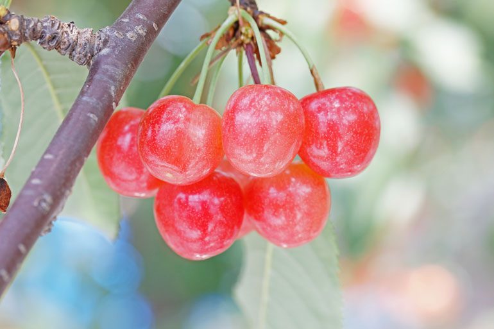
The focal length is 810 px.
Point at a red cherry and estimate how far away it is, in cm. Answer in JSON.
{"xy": [262, 129], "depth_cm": 20.0}
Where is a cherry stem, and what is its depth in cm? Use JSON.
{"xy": [210, 54], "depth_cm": 21.6}
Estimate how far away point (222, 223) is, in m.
0.219
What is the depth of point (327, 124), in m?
0.211
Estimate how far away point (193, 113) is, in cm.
20.7
